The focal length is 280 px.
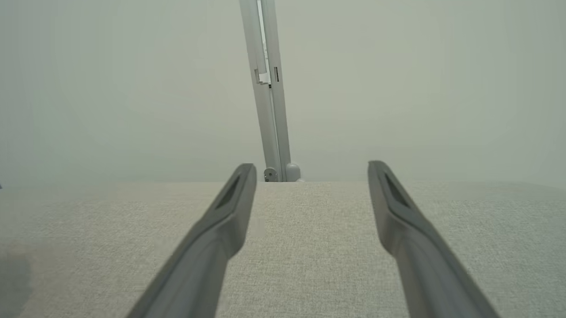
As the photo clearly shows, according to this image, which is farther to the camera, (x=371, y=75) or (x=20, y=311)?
(x=371, y=75)

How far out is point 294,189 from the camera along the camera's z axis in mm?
436

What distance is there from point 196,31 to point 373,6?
0.41 meters

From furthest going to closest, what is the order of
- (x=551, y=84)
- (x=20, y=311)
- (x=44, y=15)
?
(x=44, y=15)
(x=551, y=84)
(x=20, y=311)

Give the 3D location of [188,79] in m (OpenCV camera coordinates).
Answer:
(-0.237, -0.201, 0.718)

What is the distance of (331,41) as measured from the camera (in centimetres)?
62.8

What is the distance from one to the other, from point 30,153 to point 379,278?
3.681 ft

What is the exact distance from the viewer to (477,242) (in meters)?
0.29

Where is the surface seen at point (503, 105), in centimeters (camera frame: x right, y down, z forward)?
(50.9, -12.3, 61.3)

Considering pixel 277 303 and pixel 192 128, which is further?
pixel 192 128

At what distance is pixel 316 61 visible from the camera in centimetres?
65.5

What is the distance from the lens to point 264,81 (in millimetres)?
693

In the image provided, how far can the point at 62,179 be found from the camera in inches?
36.94

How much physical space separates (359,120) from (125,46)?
2.005ft

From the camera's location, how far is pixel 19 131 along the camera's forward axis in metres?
0.90

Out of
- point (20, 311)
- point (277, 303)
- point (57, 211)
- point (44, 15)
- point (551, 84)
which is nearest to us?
point (277, 303)

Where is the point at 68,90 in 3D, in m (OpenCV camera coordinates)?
(-0.592, -0.189, 0.797)

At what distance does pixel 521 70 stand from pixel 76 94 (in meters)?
1.12

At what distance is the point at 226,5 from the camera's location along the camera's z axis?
2.051 ft

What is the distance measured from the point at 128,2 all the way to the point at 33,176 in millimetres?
704

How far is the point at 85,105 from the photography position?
2.654 feet

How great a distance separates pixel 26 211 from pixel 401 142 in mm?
751

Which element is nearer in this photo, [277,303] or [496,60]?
[277,303]
